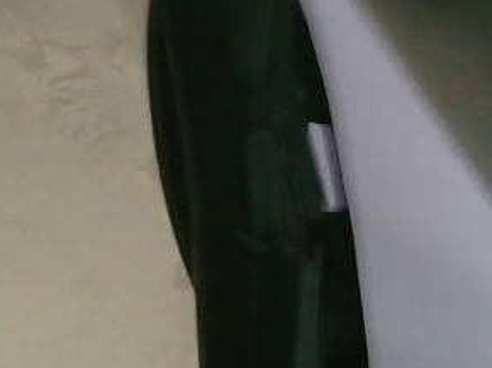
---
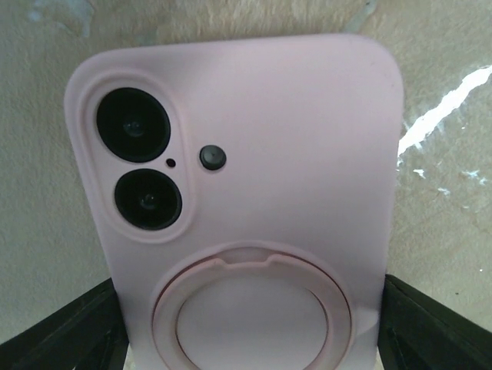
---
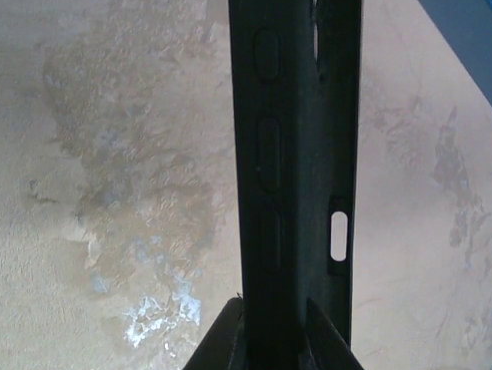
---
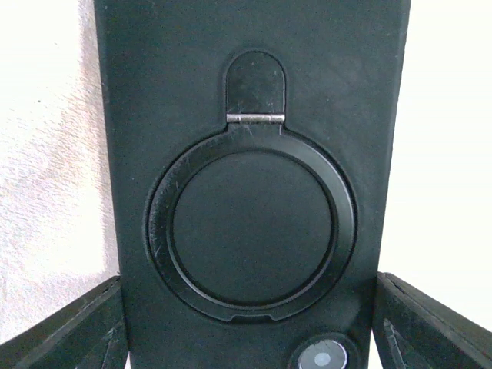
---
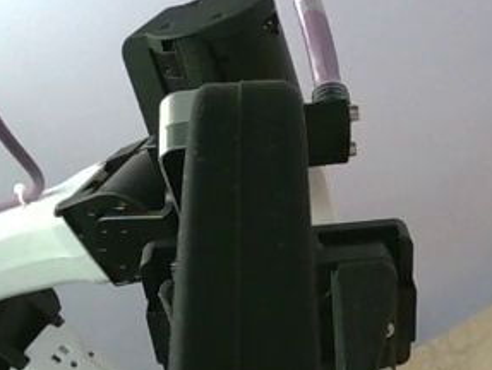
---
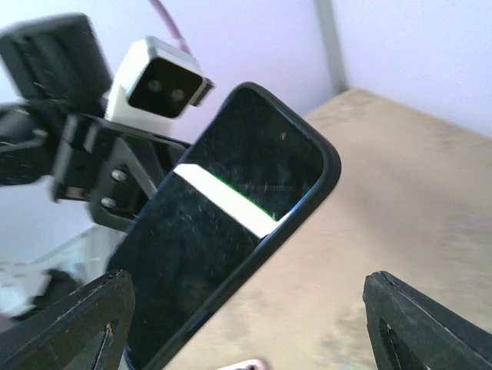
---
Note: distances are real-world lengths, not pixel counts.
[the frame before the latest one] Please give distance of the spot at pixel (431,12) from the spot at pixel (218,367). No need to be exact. 688 mm
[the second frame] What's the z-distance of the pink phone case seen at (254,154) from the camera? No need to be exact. 67 mm
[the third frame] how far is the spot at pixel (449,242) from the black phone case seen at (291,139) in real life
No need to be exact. 455 mm
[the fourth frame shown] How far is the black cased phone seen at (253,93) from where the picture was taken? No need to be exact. 74 mm
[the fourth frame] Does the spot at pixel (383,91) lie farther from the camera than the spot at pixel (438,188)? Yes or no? no
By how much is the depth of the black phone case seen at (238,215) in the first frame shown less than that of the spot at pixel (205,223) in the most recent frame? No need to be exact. 85 mm
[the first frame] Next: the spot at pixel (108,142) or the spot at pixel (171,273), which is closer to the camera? the spot at pixel (108,142)
